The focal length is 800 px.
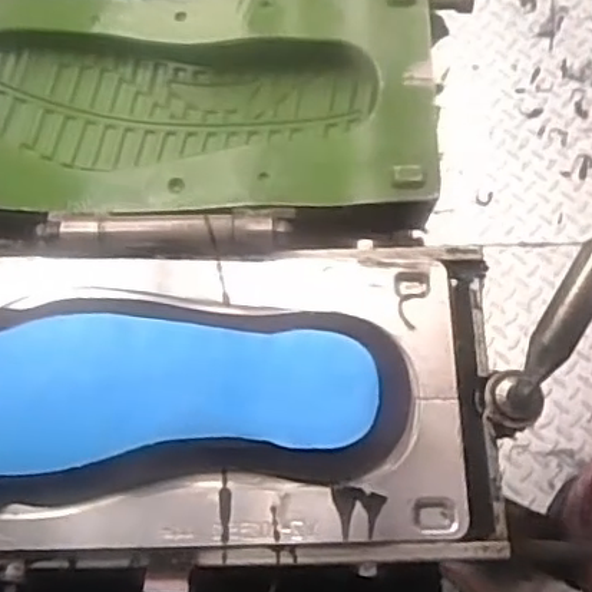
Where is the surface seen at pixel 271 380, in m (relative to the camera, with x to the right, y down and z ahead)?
(-0.014, 0.048, 0.460)

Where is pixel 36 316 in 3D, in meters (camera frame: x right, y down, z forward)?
(-0.157, 0.012, 0.480)

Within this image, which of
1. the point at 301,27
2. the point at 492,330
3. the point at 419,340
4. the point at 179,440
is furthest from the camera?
the point at 492,330

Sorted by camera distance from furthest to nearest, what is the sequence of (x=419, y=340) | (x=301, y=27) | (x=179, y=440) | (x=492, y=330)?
(x=492, y=330) → (x=301, y=27) → (x=419, y=340) → (x=179, y=440)

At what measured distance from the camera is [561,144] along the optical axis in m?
1.497

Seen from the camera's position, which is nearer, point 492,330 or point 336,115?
point 336,115

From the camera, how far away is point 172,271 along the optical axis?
1.637ft

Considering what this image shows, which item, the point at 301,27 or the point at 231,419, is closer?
the point at 231,419

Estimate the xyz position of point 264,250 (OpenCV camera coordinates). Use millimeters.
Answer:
(-20, -30, 510)

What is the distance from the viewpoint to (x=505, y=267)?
4.659 feet

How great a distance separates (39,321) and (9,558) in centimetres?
13.6

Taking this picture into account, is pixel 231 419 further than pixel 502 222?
No

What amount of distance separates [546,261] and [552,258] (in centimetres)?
1.1

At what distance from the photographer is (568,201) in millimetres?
1455

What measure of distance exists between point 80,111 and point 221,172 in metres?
0.132

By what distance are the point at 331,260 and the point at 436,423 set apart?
0.391ft

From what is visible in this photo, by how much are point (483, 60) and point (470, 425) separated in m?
1.221

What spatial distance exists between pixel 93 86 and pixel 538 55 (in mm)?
1197

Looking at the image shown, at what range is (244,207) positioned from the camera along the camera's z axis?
0.521 metres

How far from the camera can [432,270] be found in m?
0.512

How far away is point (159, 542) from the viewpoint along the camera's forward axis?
0.448m

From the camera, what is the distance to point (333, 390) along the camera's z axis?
18.07 inches

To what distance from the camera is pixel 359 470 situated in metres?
0.463
